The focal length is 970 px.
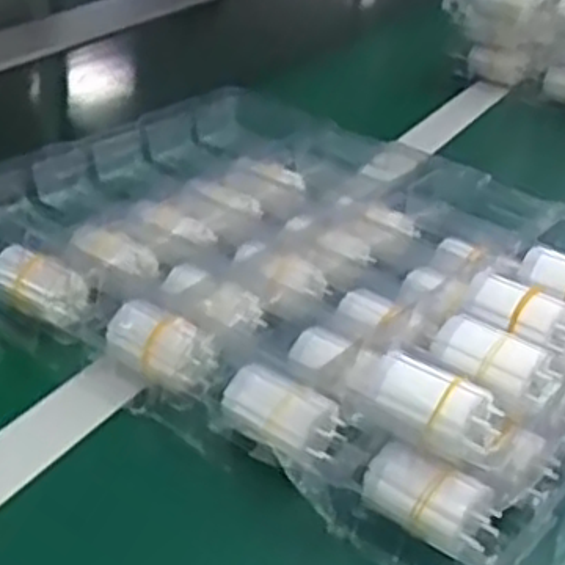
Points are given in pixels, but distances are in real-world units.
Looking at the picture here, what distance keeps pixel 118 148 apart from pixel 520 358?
0.35 metres

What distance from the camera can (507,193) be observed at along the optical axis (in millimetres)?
659

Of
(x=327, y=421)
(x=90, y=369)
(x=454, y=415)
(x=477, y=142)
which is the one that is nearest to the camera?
(x=454, y=415)

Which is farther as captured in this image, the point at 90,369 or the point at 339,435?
the point at 90,369

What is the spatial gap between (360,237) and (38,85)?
1003 millimetres

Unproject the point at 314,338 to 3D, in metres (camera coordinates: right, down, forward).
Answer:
(0.018, 0.031, 0.537)

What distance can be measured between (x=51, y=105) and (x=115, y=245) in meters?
0.99

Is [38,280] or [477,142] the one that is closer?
[38,280]

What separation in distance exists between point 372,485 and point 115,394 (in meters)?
0.17

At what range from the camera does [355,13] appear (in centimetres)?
222.3

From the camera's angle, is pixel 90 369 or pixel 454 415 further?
pixel 90 369

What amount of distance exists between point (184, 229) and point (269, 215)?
69 millimetres

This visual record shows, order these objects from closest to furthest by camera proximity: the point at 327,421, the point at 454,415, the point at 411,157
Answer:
the point at 454,415 < the point at 327,421 < the point at 411,157

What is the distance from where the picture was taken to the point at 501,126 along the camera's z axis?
0.93 m

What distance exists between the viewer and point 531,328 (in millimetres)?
508

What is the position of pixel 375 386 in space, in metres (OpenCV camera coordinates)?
(0.044, 0.050, 0.454)

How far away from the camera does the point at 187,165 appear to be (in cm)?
70.1

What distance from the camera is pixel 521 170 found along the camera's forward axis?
947 millimetres

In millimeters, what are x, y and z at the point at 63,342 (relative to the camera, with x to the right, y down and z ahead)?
(-126, 35, 563)

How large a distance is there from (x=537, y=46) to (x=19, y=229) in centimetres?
57.6

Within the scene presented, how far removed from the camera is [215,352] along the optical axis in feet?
1.74

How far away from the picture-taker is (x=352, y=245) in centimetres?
64.4

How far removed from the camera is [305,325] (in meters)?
0.55
